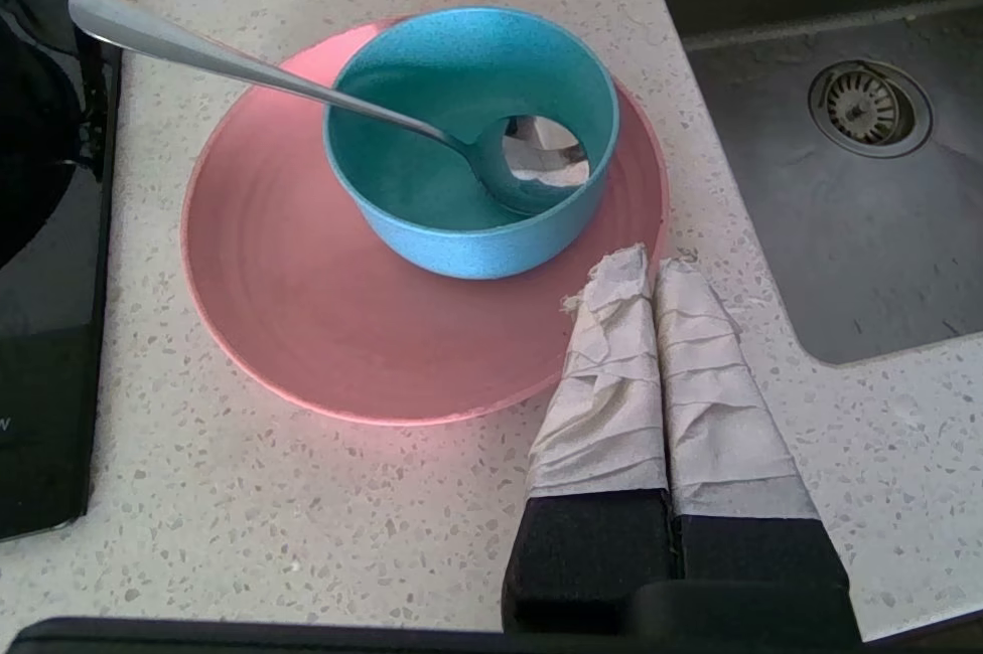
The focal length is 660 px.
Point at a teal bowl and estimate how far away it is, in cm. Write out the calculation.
Pixel: (464, 65)
Opposite edges: (434, 271), (501, 9)
Apparent span = √((501 - 434)² + (271 - 9)²) = 270 px
Real span ≈ 12.0 cm
Distance from the camera = focal length × real span / apparent span = 660 × 12.0 / 270 = 29.3 cm
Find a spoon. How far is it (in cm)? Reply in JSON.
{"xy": [527, 159], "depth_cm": 27.3}
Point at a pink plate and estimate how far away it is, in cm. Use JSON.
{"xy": [384, 342], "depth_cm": 26.5}
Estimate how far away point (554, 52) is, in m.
0.282
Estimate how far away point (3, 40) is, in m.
0.301
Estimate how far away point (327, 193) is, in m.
0.294
